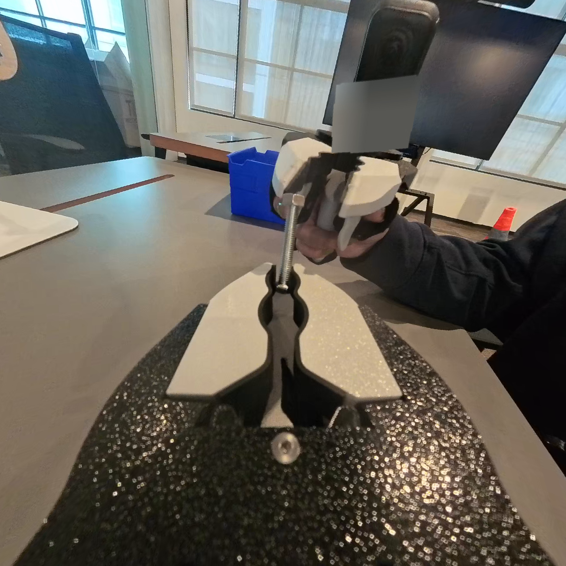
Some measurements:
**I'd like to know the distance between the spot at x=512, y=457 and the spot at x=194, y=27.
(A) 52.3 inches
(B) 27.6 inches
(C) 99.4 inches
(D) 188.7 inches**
(D) 188.7 inches

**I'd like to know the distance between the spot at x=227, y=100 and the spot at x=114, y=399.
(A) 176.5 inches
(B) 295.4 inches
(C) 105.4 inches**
(A) 176.5 inches

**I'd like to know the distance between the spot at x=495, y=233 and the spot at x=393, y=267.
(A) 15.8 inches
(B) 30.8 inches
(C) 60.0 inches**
(C) 60.0 inches

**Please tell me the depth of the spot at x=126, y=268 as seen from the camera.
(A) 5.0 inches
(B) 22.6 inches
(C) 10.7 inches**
(C) 10.7 inches

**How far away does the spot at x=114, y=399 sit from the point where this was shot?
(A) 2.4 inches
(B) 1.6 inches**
(A) 2.4 inches

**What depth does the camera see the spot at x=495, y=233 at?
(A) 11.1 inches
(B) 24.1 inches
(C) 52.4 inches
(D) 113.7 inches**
(C) 52.4 inches

